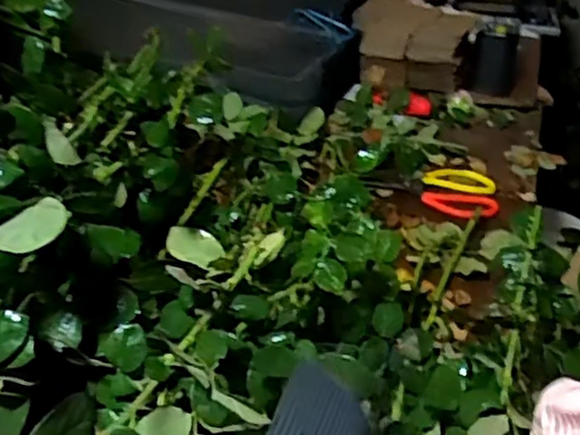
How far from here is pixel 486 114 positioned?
1.173 metres

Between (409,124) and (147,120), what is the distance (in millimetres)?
522

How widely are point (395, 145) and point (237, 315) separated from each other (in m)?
0.590

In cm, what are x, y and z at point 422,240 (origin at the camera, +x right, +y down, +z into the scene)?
(16.2, 2.8, 83.6)

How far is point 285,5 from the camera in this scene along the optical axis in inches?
55.24

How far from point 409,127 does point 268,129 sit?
0.229 m

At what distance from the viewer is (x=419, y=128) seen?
1102mm

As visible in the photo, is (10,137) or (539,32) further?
(539,32)

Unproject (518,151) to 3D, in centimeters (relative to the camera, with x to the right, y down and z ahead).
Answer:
(35.4, -10.3, 105.5)

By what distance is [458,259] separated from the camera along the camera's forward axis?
0.810 m

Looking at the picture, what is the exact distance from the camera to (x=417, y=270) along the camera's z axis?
790 millimetres

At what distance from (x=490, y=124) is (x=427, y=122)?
12.3 centimetres

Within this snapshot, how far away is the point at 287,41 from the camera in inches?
56.43

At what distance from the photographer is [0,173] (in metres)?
0.493

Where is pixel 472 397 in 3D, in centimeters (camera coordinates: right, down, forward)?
(14.6, 14.4, 54.5)

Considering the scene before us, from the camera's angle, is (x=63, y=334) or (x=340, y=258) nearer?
(x=63, y=334)

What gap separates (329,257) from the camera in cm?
57.8

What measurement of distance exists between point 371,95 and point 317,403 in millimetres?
891

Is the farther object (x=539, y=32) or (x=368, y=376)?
(x=539, y=32)

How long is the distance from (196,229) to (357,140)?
0.481 meters

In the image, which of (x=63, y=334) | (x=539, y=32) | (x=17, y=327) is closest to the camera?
(x=17, y=327)

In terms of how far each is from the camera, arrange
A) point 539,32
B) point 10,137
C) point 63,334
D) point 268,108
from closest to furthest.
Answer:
point 63,334 < point 10,137 < point 268,108 < point 539,32

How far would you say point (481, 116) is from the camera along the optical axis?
1.171m
